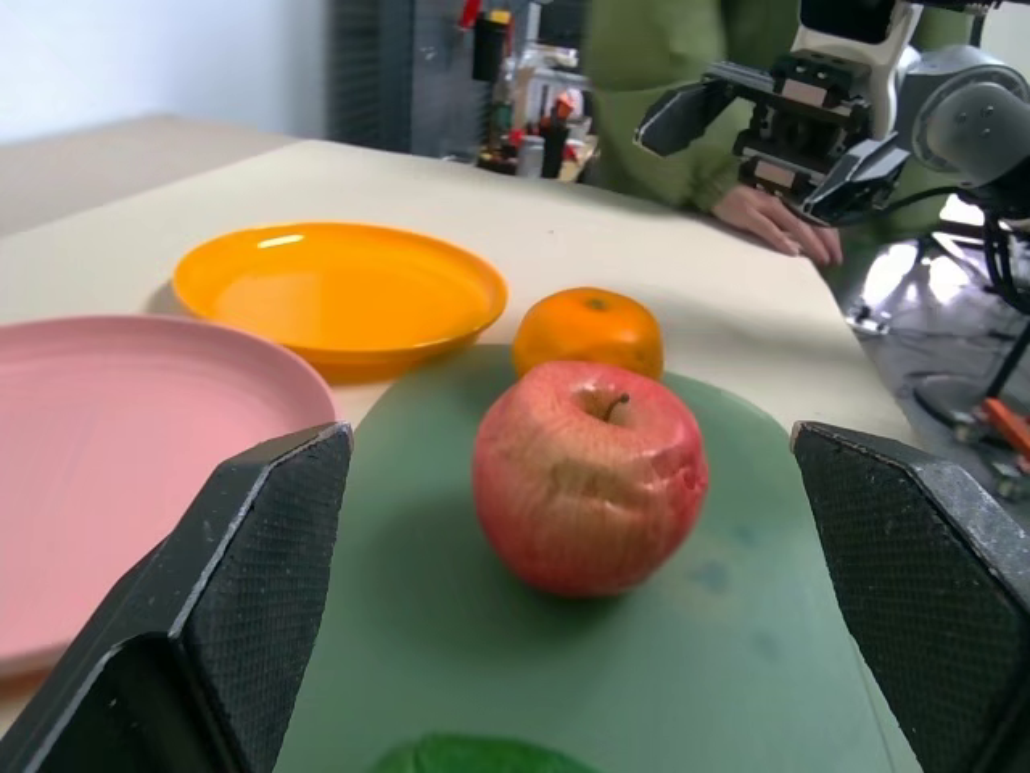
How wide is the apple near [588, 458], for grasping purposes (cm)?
7.6 centimeters
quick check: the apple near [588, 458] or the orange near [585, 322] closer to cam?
the apple
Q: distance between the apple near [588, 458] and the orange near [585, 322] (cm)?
12.4 centimeters
